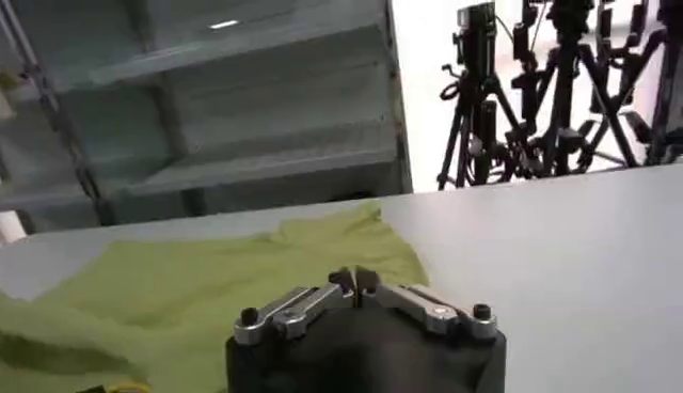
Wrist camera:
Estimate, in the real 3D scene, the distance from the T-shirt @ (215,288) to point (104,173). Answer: A straight line from the T-shirt @ (215,288) to point (104,173) would be 0.954 m long.
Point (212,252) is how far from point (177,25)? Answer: Measured point to point, point (177,25) and point (212,252) are 1.206 m apart.
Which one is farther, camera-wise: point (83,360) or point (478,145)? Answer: Checking point (83,360) against point (478,145), the farther from the camera turns out to be point (478,145).
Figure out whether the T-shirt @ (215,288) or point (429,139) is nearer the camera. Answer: When point (429,139) and the T-shirt @ (215,288) are compared by distance to the camera, the closer is the T-shirt @ (215,288).
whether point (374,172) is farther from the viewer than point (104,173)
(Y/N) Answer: Y
